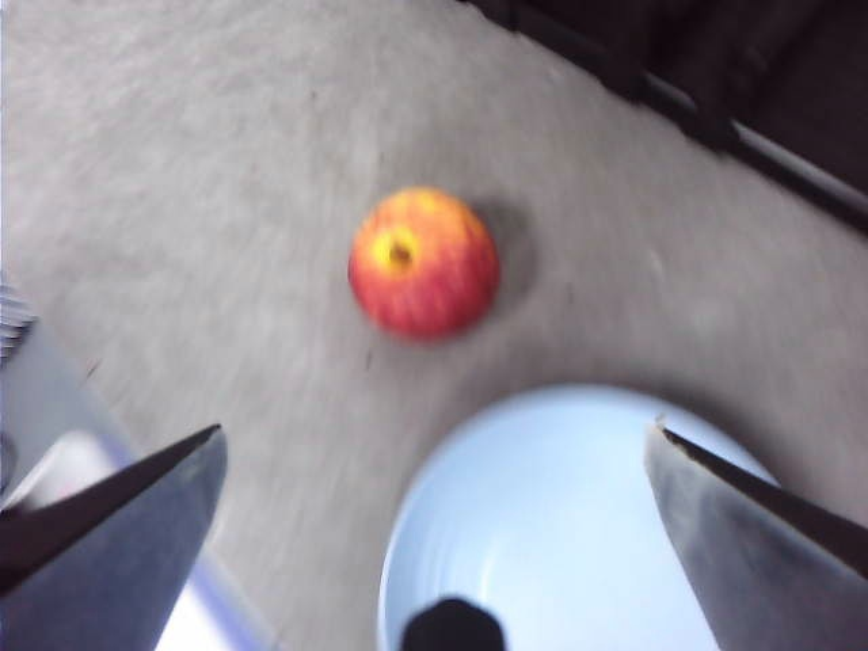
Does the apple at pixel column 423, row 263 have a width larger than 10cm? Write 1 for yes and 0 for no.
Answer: 0
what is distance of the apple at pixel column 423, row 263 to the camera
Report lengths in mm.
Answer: 286
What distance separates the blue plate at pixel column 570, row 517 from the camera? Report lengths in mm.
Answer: 304
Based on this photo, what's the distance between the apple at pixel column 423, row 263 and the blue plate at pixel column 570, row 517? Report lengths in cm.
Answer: 14.5
